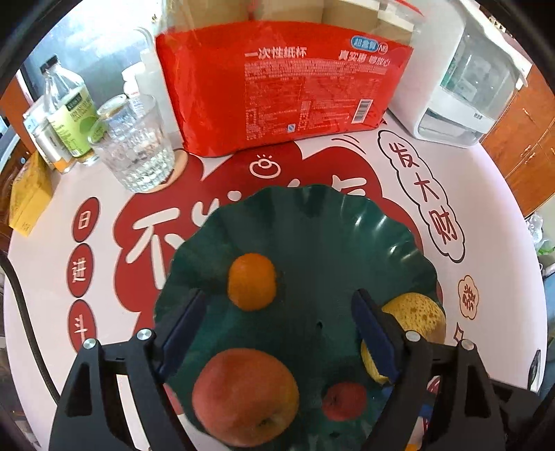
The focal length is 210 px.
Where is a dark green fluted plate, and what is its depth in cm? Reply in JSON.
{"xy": [330, 245], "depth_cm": 17.9}
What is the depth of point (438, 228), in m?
0.21
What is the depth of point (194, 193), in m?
0.21
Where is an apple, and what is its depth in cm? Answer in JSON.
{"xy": [245, 393], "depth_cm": 8.9}
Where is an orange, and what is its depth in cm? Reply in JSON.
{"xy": [251, 278], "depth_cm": 13.8}
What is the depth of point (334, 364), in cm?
14.3
